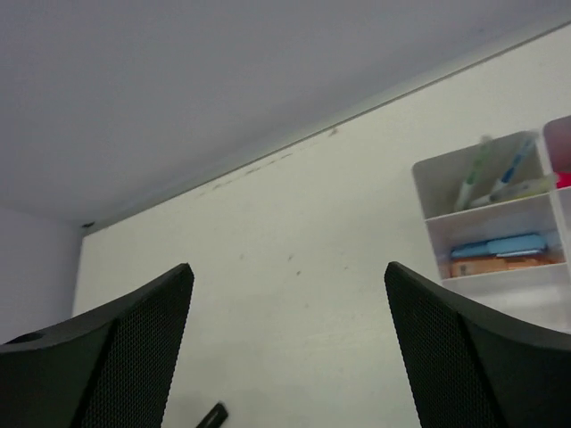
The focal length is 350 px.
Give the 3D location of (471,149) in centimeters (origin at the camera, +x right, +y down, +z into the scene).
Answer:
(15.0, -5.9, 29.2)

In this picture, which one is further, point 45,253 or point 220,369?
point 45,253

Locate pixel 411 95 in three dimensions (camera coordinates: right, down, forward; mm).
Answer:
(167, -173, 488)

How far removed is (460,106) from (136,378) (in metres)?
0.472

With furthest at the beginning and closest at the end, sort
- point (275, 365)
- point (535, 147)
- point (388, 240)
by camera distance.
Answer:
point (275, 365)
point (388, 240)
point (535, 147)

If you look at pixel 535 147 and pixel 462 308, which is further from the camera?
pixel 535 147

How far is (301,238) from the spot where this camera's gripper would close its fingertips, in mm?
366

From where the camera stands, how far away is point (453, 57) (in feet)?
1.535

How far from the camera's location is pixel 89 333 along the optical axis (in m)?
0.076

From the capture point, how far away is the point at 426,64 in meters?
0.481

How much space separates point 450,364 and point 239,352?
46.5 cm

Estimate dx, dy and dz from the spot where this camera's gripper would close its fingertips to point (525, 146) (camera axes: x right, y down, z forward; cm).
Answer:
(18.6, -7.6, 12.6)

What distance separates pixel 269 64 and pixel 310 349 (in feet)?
1.252

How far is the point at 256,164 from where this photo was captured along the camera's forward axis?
2.008 feet

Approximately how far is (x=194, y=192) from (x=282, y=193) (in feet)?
0.698

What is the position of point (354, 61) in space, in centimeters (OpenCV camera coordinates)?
(8.4, -21.4, 47.4)

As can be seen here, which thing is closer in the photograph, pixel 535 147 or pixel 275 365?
pixel 535 147

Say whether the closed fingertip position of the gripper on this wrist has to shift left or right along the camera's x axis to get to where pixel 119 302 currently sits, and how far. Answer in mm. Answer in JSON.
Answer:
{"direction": "left", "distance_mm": 48}

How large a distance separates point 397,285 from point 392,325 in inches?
11.86

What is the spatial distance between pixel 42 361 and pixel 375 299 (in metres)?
0.403

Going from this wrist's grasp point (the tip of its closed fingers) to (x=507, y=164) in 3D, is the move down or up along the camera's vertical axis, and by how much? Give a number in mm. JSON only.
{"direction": "up", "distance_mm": 65}

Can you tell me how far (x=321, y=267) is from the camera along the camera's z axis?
48.2cm

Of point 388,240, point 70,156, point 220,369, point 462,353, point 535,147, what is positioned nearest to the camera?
point 462,353

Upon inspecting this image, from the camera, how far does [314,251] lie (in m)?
0.496

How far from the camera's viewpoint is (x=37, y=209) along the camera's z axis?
0.771 m

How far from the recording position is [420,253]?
417 millimetres

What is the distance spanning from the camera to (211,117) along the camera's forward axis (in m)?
0.563
